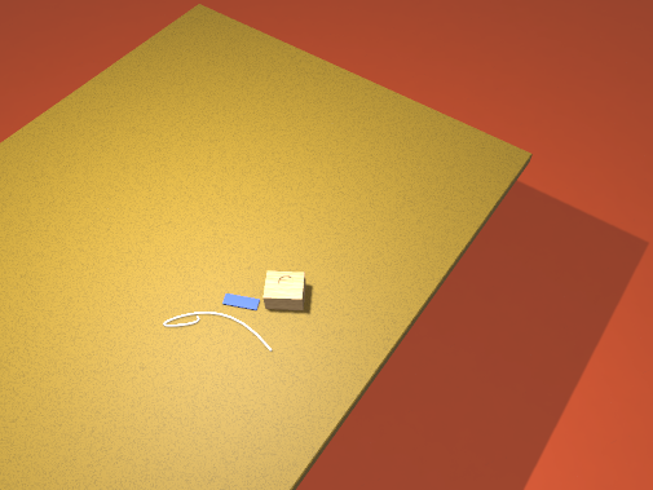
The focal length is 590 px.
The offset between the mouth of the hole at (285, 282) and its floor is 0.004 m.
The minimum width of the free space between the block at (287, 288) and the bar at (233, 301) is 0.012 m.
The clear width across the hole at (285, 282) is 0.028 m.
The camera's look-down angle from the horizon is 55 deg.
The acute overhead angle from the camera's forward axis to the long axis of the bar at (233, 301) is 76 deg.
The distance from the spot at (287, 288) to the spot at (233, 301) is 0.108 m.
